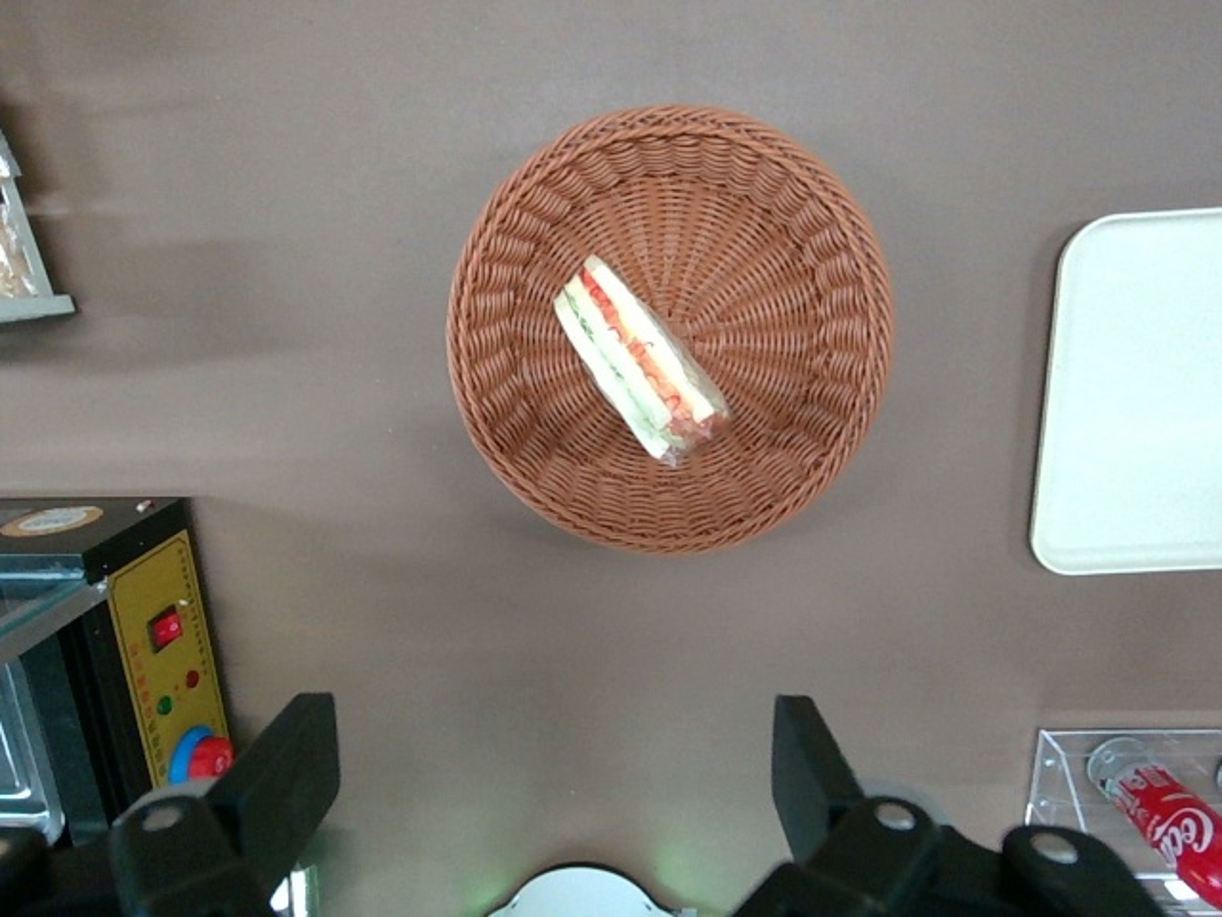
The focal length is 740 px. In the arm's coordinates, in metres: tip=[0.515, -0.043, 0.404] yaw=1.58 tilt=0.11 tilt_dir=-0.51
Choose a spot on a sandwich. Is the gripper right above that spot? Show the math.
Sandwich: pixel (640, 360)
Where the gripper would land: (625, 398)
Offset right in the picture ≈ 0.012 m
Offset up in the picture ≈ 0.040 m
Picture right, in the arm's axes = (cos(yaw), sin(yaw)) = (cos(1.58), sin(1.58)) = (-0.009, 1.000)
Picture up, in the arm's axes = (-sin(yaw), cos(yaw)) = (-1.000, -0.009)
Move = offset right × picture right + offset up × picture up = 0.012 × (-0.009, 1.000) + 0.040 × (-1.000, -0.009) = (-0.040, 0.012) m
Goal = tip + move = (0.515, -0.043) + (-0.040, 0.012) = (0.475, -0.031) m
Distance to move = √((-0.040)² + 0.012²) = 0.042 m
Lined up (within 0.02 m)? 0.042 ≥ 0.02, so no
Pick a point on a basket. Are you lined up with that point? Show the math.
Basket: pixel (514, 442)
Where the gripper would land: (625, 398)
Offset right in the picture ≈ -0.078 m
Offset up in the picture ≈ -0.024 m
Picture right, in the arm's axes = (cos(yaw), sin(yaw)) = (cos(1.58), sin(1.58)) = (-0.009, 1.000)
Picture up, in the arm's axes = (-sin(yaw), cos(yaw)) = (-1.000, -0.009)
Move = offset right × picture right + offset up × picture up = -0.078 × (-0.009, 1.000) + (-0.024) × (-1.000, -0.009) = (0.025, -0.078) m
Goal = tip + move = (0.515, -0.043) + (0.025, -0.078) = (0.540, -0.121) m
Distance to move = √(0.025² + (-0.078)²) = 0.082 m
Lined up (within 0.02 m)? 0.082 ≥ 0.02, so no
